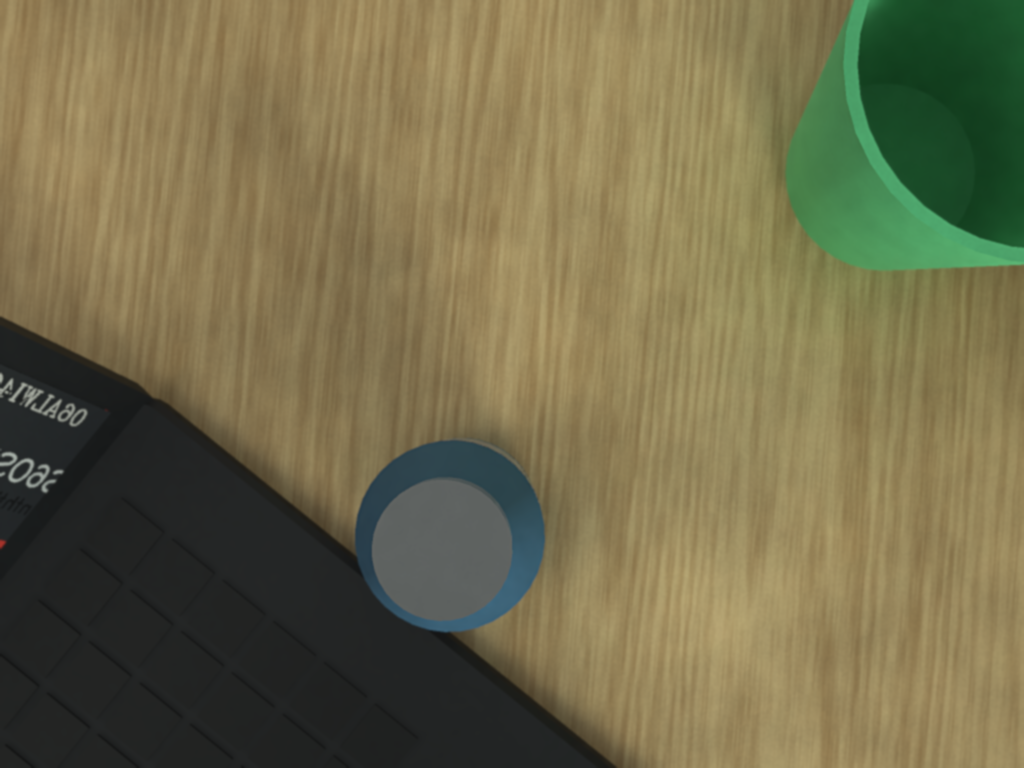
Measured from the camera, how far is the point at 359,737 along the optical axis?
1.121ft

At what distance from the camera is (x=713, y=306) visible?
0.359m

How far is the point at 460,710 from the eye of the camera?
1.125ft

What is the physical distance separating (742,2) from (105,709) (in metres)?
0.284

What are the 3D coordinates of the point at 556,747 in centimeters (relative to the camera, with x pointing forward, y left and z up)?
(34.3, -1.3, -10.5)

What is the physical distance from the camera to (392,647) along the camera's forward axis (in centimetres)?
34.4

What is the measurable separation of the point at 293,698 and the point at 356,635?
0.026 m

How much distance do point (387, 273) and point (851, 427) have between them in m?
0.148

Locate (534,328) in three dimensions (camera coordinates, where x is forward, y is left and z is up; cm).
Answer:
(35.9, -0.7, 1.7)

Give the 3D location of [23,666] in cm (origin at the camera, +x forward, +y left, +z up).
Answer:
(34.3, 14.2, -8.2)

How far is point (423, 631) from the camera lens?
34.4 centimetres

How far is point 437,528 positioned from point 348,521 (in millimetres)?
110

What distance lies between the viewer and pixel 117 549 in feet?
1.127

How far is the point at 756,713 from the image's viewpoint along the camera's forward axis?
355 mm

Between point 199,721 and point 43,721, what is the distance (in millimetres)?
45

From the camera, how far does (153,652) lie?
34.3 centimetres

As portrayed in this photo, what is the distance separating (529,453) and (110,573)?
127 millimetres

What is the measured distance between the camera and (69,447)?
13.11 inches
